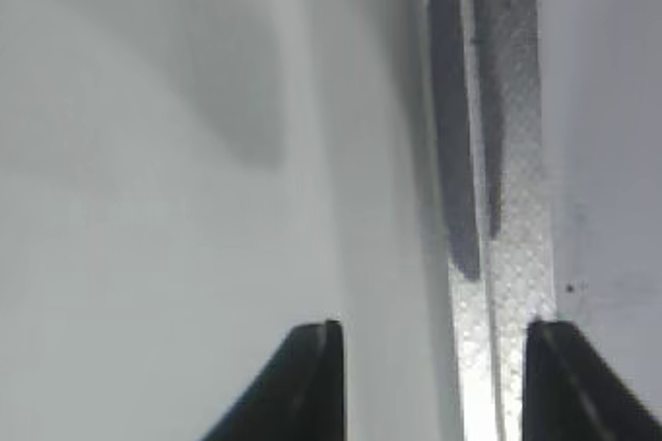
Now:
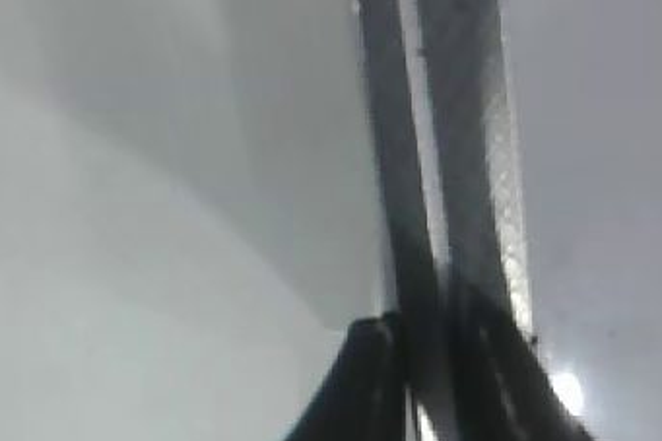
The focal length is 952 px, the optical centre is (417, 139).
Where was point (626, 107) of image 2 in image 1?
[651, 102]
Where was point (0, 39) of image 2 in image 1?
[158, 19]
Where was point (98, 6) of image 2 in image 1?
out of view
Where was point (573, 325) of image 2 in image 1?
[600, 291]
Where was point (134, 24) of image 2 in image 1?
[264, 12]
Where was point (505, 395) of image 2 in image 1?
on the gripper
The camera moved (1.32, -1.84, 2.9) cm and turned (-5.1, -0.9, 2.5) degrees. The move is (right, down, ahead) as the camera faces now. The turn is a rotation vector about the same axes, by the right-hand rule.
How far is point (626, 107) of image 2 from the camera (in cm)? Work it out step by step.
Same point in image 1: (651, 102)
Lens distortion: small
Without the rotation = (651, 102) rotated by (5.1, 0.9, -2.5) degrees = (665, 6)
Parallax in y = 6 - 107 = -101 px
Pixels from centre = 6 - 139 = -133 px
Depth = (focal length * move down - pixels from centre * move ahead) / parallax = (952 * (-1.84) - (-133) * 2.9) / (-101) = (-1751.68 - (-385.7)) / (-101) = -1365.98 / (-101) = 13.5 cm
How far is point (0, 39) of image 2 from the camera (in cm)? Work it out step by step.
Same point in image 1: (158, 19)
Lens distortion: small
Without the rotation = (158, 19) rotated by (5.1, 0.9, -2.5) degrees = (163, -56)
Parallax in x = 163 - 0 = 163 px
Pixels from centre = 163 - 417 = -254 px
Depth = (focal length * move right - pixels from centre * move ahead) / parallax = (952 * 1.32 - (-254) * 2.9) / 163 = (1256.64 - (-736.6)) / 163 = 1993.24 / 163 = 12.2 cm
